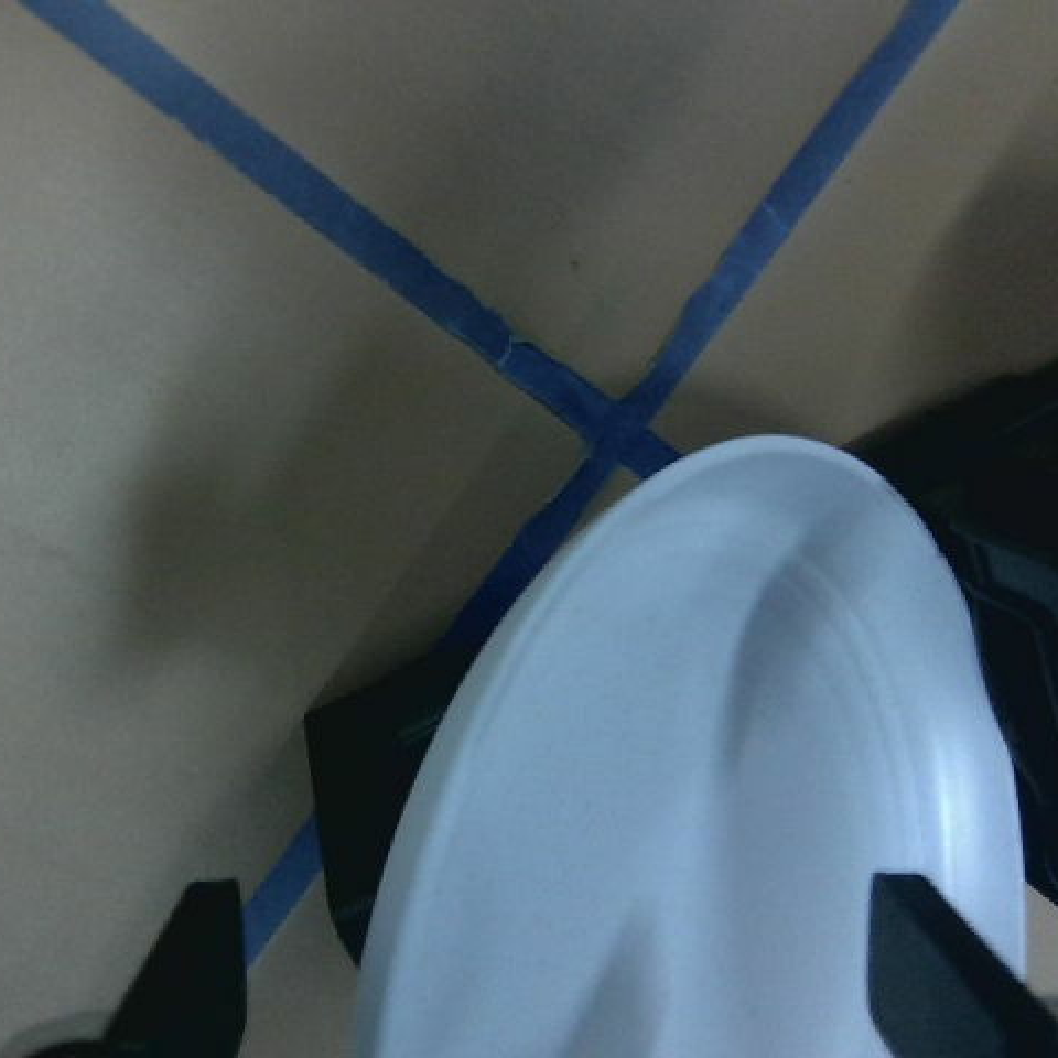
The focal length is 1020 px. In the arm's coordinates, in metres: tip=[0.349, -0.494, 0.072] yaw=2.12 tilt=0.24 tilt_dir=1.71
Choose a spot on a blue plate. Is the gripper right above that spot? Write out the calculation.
Blue plate: pixel (728, 772)
Going straight down, the gripper lands at: (523, 852)
Gap right in the image ≈ 0.051 m
Gap up in the image ≈ -0.003 m
Image right, in the arm's axes = (cos(yaw), sin(yaw)) = (cos(2.12), sin(2.12)) = (-0.522, 0.853)
Image up, in the arm's axes = (-sin(yaw), cos(yaw)) = (-0.853, -0.522)
Move = gap right × image right + gap up × image up = 0.051 × (-0.522, 0.853) + (-0.003) × (-0.853, -0.522) = (-0.024, 0.045) m
Target = tip + move = (0.349, -0.494) + (-0.024, 0.045) = (0.325, -0.449) m
Length of the move = √((-0.024)² + 0.045²) = 0.051 m
Lined up (within 0.02 m)? 0.051 ≥ 0.02, so no
